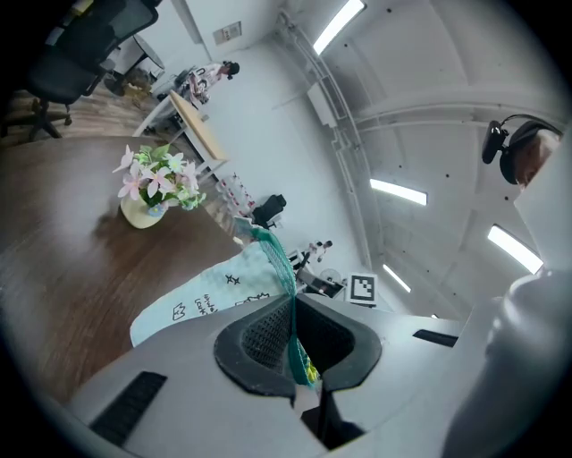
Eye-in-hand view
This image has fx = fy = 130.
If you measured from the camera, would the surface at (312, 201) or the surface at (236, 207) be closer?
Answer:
The surface at (236, 207).
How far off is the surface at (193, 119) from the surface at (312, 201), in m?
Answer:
Approx. 3.11 m.
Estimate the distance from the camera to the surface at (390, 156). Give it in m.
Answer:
Approx. 2.37 m.
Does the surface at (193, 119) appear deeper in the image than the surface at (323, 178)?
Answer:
No.
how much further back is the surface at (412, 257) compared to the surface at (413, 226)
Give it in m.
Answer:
Approx. 0.52 m.
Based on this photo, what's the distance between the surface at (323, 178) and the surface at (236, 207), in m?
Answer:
Approx. 2.31 m.
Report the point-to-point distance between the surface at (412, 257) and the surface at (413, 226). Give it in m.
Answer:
Approx. 1.25 m.
